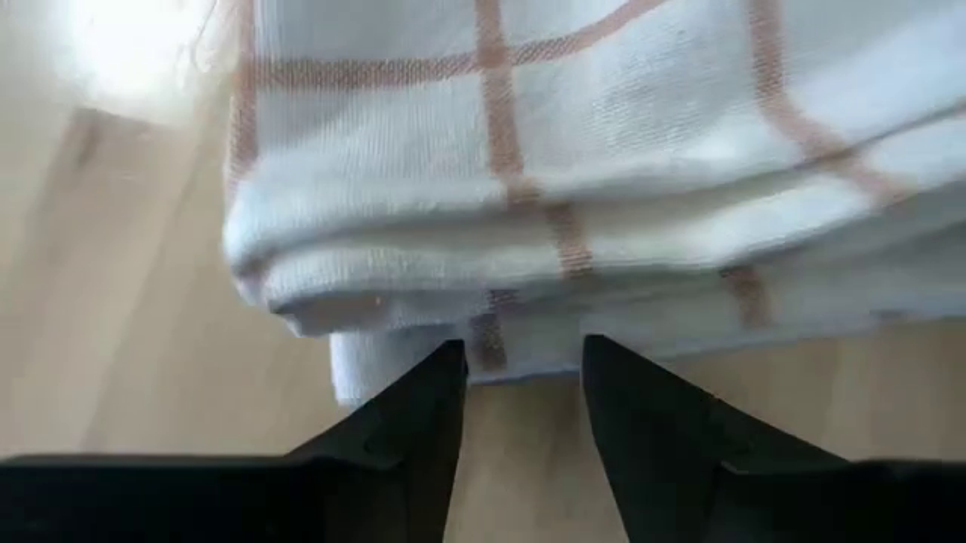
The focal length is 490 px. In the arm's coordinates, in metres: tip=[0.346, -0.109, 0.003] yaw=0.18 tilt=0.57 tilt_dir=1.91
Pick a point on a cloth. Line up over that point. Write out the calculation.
Cloth: pixel (538, 172)
Where the gripper would land: (532, 361)
Gap right in the picture ≈ 0.003 m
Gap up in the picture ≈ 0.037 m
Picture right, in the arm's axes = (cos(yaw), sin(yaw)) = (cos(0.18), sin(0.18)) = (0.984, 0.179)
Picture up, in the arm's axes = (-sin(yaw), cos(yaw)) = (-0.179, 0.984)
Move = gap right · picture right + gap up · picture up = 0.003 · (0.984, 0.179) + 0.037 · (-0.179, 0.984) = (-0.004, 0.037) m
Goal = tip + move = (0.346, -0.109) + (-0.004, 0.037) = (0.342, -0.072) m
Distance to move = √((-0.004)² + 0.037²) = 0.037 m
Lined up before the move (within 0.02 m)? 0.037 ≥ 0.02, so no
